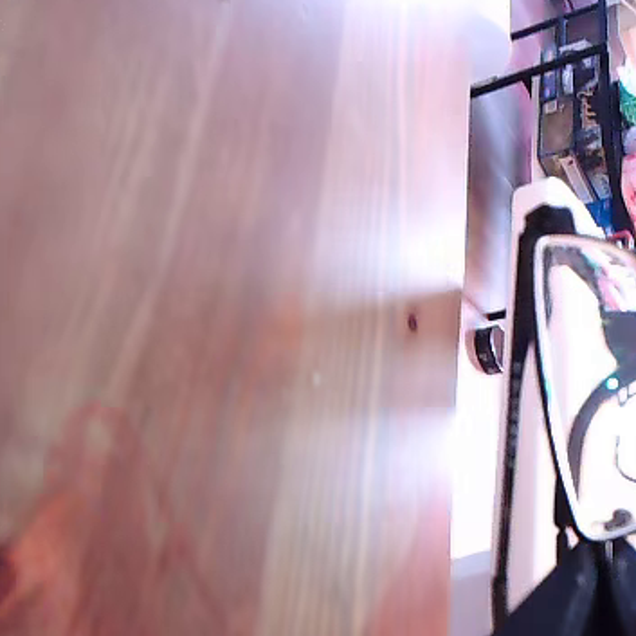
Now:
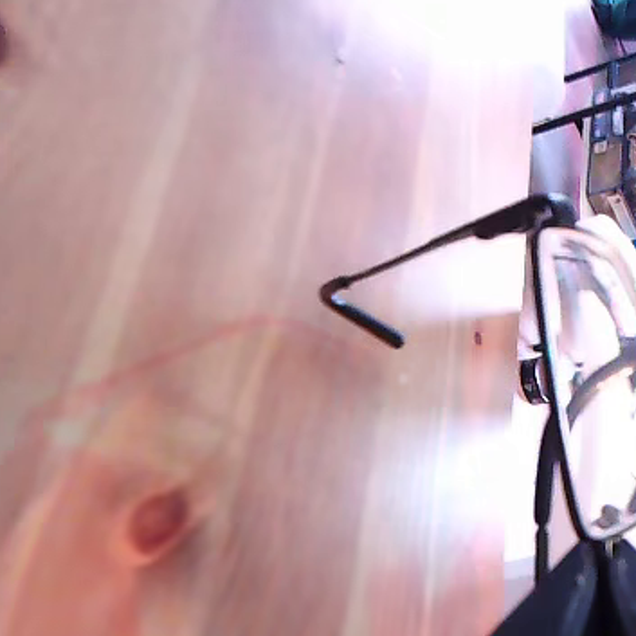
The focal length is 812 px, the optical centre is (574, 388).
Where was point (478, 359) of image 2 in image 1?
[412, 348]
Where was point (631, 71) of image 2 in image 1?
[580, 27]
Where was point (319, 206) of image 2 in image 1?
[201, 173]
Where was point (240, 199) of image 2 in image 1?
[88, 165]
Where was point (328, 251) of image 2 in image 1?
[214, 229]
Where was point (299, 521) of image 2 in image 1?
[182, 567]
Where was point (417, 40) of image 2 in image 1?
out of view
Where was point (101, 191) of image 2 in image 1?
out of view
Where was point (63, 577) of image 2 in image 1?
out of view
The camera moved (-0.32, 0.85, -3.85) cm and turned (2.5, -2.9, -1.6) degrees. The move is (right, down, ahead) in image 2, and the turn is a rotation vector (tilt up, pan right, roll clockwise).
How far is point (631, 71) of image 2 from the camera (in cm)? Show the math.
Same point in image 1: (580, 27)
Lens distortion: small
Without the rotation = (580, 27) rotated by (-2.5, 2.9, 1.6) degrees = (630, 69)
Parallax in y = 69 - 71 = -2 px, too small to triangulate
Depth by eye ~ 274.6 cm
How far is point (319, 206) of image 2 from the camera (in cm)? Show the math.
Same point in image 1: (201, 173)
Lens distortion: small
Without the rotation = (201, 173) rotated by (-2.5, 2.9, 1.6) degrees = (259, 205)
Parallax in x = 259 - 319 = -60 px
Pixels from centre = 259 - 574 = -315 px
Depth = (focal length * move right - pixels from centre * move ahead) / parallax = (812 * (-0.32) - (-315) * (-3.85)) / (-60) = (-259.84 - 1212.75) / (-60) = -1472.59 / (-60) = 24.5 cm
